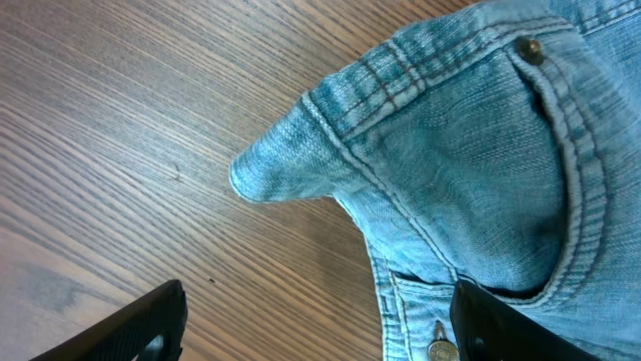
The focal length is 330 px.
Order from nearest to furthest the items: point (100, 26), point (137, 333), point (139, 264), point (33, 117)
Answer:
point (137, 333), point (100, 26), point (33, 117), point (139, 264)

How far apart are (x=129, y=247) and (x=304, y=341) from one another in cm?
13.4

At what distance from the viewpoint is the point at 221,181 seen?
7.25 inches

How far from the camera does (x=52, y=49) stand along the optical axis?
6.57 inches

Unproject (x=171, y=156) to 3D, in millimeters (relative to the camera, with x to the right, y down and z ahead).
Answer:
(-84, -14, 182)

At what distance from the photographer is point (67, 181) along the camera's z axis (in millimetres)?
198

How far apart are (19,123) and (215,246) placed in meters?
0.133

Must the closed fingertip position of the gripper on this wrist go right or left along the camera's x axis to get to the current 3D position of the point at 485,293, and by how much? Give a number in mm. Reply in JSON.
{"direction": "right", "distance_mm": 43}

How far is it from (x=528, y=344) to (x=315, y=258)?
143 mm

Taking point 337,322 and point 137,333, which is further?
point 337,322

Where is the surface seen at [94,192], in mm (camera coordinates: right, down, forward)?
(-140, 6, 199)

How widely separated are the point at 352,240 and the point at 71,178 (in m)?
0.175

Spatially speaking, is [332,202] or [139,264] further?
[139,264]

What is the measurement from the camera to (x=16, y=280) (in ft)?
0.790

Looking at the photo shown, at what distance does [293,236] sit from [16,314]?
0.247 m

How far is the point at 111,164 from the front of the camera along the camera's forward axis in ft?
0.622

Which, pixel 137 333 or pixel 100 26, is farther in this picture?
pixel 100 26

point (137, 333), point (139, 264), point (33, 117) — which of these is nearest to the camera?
point (137, 333)

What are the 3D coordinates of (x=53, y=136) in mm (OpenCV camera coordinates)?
(-156, -26, 187)

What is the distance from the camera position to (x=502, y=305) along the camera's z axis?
0.247ft

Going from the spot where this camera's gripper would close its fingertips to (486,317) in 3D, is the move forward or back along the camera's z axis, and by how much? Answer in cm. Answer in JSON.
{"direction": "back", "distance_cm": 2.0}

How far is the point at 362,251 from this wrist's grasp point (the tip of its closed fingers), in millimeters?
99

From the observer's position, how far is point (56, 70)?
0.171 metres

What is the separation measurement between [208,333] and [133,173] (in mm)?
127

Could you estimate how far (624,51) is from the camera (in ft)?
0.447

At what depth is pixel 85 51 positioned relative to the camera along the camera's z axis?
16.5 cm

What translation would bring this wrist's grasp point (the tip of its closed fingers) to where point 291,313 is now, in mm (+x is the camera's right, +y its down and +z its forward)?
(-18, 54, 122)
